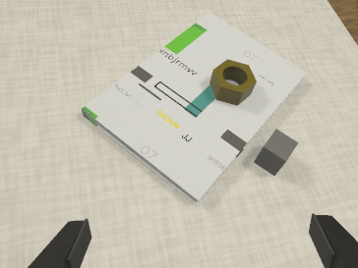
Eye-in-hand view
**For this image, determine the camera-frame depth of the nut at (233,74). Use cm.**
34.2 centimeters

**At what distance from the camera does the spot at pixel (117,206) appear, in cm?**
27.6 centimeters

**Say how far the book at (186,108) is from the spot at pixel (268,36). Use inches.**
6.7 inches

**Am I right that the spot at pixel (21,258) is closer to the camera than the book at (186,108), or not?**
yes

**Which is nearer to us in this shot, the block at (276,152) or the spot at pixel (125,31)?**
the block at (276,152)

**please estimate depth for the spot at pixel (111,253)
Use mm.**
255 millimeters

